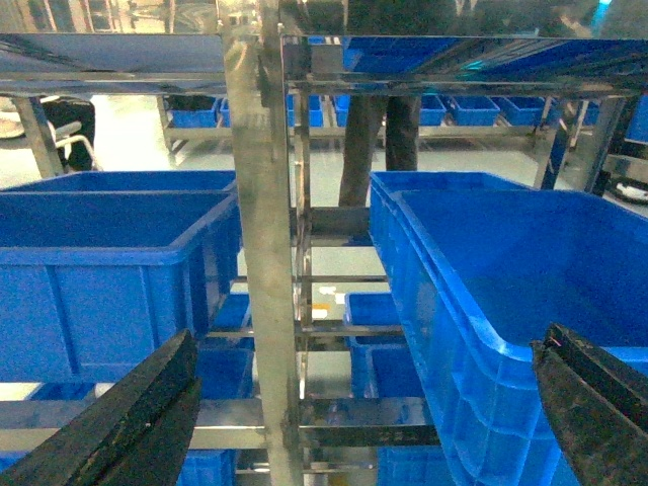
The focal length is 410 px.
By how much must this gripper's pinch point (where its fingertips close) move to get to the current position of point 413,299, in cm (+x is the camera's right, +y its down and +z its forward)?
(9.7, 3.9, 44.4)

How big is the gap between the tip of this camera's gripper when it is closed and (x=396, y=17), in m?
0.219

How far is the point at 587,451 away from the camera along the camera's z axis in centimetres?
8.1

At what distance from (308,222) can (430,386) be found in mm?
708

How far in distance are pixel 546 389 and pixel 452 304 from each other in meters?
0.282

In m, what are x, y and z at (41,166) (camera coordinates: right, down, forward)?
(-0.729, -0.217, 1.015)

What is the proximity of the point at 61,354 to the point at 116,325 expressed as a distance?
0.080 m

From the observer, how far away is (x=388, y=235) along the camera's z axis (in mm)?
771

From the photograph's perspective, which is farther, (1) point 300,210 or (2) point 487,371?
(1) point 300,210

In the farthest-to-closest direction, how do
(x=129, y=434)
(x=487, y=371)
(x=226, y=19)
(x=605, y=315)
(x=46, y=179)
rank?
(x=46, y=179), (x=605, y=315), (x=487, y=371), (x=226, y=19), (x=129, y=434)

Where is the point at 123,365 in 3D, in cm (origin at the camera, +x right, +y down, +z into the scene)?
(-24.7, 13.1, 47.9)

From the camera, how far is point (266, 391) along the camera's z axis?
41.0cm

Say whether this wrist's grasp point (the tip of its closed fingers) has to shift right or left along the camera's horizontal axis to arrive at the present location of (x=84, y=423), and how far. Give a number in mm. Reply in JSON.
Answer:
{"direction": "left", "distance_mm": 52}

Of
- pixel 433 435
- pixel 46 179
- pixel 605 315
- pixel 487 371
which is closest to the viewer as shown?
pixel 487 371

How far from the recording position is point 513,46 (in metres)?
0.334

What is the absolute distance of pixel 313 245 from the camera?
1.160 meters

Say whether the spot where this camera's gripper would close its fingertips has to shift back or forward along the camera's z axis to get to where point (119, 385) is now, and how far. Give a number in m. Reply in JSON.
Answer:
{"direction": "back", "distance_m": 0.020}

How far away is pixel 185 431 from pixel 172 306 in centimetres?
39.3

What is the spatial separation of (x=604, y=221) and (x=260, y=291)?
57.1 centimetres

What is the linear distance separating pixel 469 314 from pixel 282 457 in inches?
11.37

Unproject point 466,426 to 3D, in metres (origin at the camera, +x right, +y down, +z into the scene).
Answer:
(0.114, 0.150, 0.352)

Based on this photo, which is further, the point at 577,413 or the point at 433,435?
the point at 433,435

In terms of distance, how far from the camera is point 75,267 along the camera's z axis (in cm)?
43.6

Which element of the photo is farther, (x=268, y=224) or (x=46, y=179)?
(x=46, y=179)

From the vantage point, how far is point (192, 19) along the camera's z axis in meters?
0.244

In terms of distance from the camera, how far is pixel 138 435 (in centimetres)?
7.8

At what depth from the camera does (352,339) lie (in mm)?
1060
